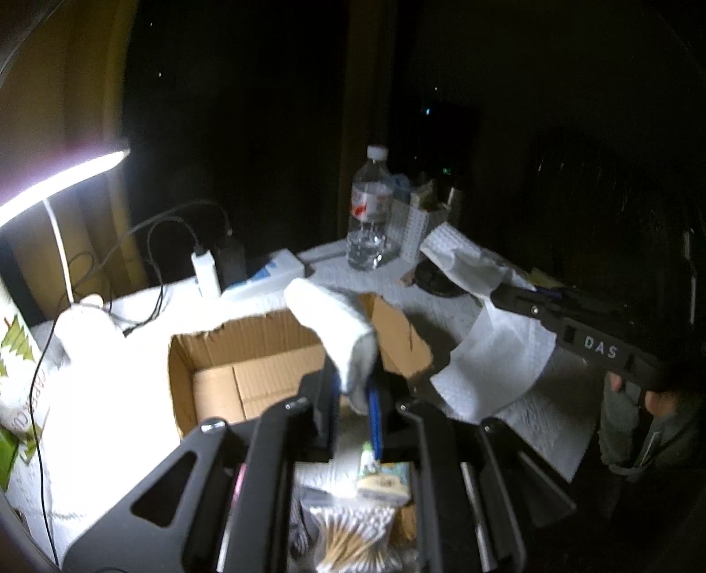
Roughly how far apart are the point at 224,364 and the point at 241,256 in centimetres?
15.7

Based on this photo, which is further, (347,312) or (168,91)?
(168,91)

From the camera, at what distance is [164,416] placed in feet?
0.739

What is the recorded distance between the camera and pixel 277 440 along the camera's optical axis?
6.2 cm

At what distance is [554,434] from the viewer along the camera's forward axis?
25.4cm

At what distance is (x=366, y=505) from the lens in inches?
6.83

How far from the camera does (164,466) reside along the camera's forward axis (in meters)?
0.048

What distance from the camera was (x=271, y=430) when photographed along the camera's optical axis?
65 mm

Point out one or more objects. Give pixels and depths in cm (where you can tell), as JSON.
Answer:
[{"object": "cloth", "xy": [331, 326], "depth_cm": 10.3}, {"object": "cotton swab bag", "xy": [353, 538]}]

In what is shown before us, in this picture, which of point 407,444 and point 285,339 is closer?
point 407,444

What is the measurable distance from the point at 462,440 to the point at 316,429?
45 mm

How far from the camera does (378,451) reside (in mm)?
68

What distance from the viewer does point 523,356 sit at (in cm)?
16.1

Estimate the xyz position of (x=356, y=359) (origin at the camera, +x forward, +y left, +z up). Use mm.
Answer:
(91, -2, -26)

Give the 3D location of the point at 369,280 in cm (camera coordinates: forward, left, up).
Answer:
(48.4, -3.4, 0.9)

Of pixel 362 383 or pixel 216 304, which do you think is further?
pixel 216 304

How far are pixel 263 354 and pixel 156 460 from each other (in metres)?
0.191

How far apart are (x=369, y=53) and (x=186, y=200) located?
2.549 feet
